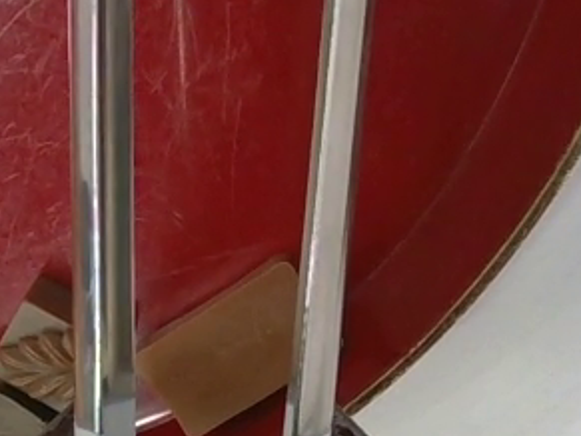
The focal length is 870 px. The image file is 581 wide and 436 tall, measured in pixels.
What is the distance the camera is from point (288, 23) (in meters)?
0.168

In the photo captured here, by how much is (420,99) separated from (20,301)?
0.090 meters

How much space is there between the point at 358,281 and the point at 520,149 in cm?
4.0

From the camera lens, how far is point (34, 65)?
0.167 metres

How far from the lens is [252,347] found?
0.537 feet

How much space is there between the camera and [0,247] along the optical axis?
174 mm

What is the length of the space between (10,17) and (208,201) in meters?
0.052

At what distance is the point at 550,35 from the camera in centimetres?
16.2

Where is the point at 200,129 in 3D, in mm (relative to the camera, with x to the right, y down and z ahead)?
(-18, -17, 171)

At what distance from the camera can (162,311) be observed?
0.578 feet

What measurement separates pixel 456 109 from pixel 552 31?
2.1cm

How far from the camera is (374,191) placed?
0.174 metres

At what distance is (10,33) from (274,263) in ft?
0.223

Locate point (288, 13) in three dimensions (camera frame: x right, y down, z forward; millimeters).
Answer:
(-1, -38, 167)

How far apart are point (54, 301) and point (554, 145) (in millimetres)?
97

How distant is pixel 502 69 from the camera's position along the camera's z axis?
0.170 meters

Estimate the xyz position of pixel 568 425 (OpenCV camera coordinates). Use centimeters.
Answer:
(5.9, 4.5, 18.7)

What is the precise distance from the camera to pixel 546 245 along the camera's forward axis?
18.0cm
